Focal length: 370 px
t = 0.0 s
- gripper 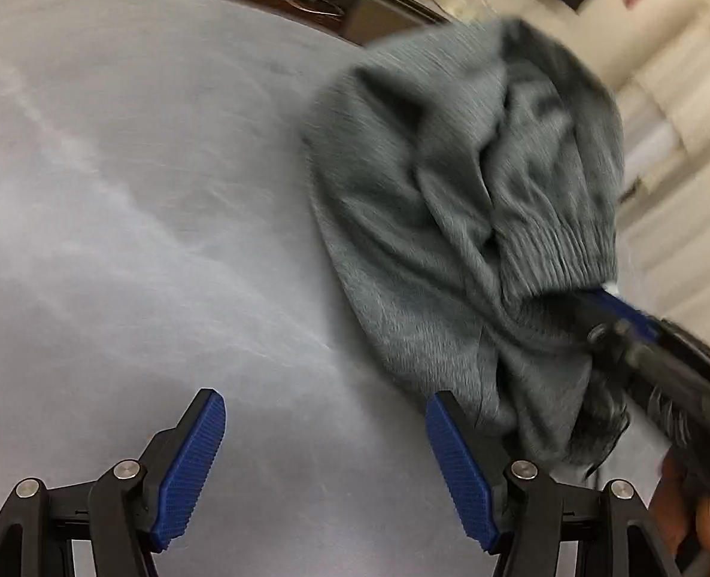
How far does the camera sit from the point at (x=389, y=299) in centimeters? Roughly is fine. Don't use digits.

Nineteen centimetres.

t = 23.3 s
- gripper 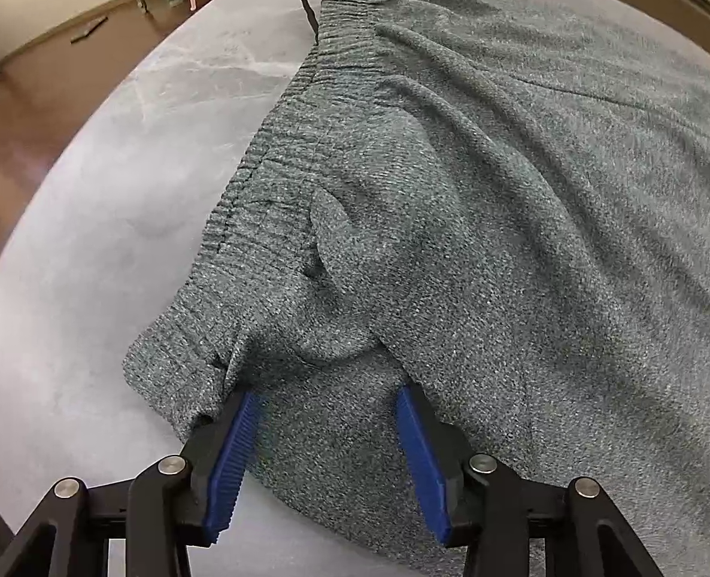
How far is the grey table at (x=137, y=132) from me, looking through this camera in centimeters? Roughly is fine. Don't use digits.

Eighteen centimetres.

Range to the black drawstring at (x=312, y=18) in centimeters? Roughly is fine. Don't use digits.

Twenty-one centimetres.

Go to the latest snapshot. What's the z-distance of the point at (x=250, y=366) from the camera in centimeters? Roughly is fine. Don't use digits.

Eleven centimetres.

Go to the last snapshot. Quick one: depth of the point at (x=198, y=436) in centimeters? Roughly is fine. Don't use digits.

Eight centimetres.

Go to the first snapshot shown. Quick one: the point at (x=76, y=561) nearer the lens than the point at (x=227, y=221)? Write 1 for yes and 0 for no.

1

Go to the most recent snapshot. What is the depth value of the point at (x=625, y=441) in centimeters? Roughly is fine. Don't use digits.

Ten centimetres.

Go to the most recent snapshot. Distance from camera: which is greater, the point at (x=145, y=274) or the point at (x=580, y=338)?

The point at (x=145, y=274).

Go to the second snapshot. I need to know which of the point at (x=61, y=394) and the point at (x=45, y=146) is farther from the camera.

The point at (x=45, y=146).

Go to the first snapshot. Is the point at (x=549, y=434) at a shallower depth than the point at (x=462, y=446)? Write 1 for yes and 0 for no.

0

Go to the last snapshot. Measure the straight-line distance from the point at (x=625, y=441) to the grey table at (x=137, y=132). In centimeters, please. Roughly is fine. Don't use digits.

Twenty-eight centimetres.

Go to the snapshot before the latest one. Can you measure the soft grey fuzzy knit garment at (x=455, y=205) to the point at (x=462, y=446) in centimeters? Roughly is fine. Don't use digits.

Thirteen centimetres.

